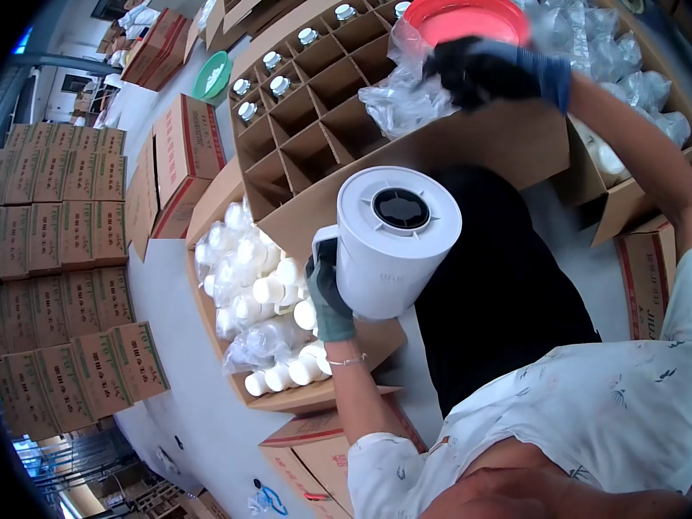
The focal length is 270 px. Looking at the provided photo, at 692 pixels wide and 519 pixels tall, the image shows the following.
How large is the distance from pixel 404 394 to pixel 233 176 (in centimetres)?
99.1

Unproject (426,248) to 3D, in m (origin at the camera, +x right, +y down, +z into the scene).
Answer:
(0.074, -0.010, 0.236)

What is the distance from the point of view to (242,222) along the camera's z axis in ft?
2.594

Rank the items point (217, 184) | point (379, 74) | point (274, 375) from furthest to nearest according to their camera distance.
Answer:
point (217, 184) → point (274, 375) → point (379, 74)

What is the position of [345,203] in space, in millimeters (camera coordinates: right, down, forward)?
(-1, -55, 255)

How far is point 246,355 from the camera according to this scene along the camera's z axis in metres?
0.814

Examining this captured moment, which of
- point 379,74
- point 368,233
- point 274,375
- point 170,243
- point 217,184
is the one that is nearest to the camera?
point 368,233

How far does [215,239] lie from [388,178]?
30.84 inches

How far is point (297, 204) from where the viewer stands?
1.597 feet

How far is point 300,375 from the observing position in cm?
72.2

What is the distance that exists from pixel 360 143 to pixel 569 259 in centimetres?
63.0

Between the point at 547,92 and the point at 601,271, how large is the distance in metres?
0.661

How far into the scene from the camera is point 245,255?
0.791m

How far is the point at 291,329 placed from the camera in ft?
2.898

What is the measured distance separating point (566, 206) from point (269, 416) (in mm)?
2119

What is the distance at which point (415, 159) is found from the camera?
425 millimetres

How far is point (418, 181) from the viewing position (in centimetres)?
28.2

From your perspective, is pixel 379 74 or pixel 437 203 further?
pixel 379 74

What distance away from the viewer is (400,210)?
259 mm

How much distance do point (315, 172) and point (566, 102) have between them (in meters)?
0.487

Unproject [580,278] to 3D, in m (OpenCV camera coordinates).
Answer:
(0.629, 0.054, 0.506)

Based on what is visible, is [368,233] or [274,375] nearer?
[368,233]
